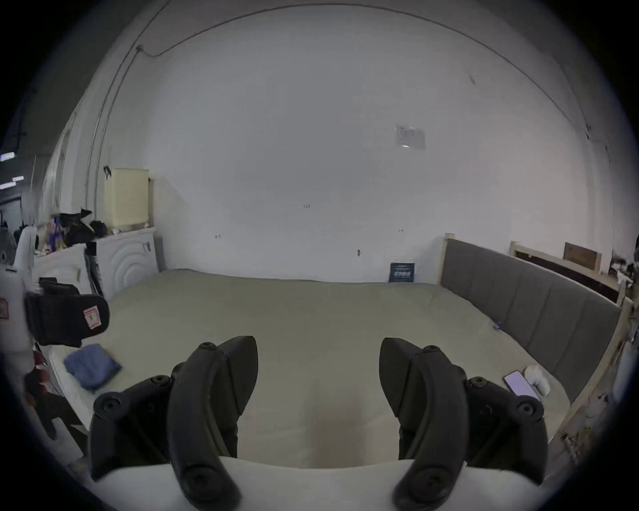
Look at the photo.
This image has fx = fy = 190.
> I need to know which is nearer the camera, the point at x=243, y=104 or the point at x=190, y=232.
The point at x=243, y=104
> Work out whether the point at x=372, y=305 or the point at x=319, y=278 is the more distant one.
The point at x=319, y=278
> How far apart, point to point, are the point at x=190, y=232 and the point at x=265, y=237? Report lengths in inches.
Approximately 25.0 in
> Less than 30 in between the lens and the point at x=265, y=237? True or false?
False
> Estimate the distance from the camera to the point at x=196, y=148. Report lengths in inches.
Approximately 42.6 in
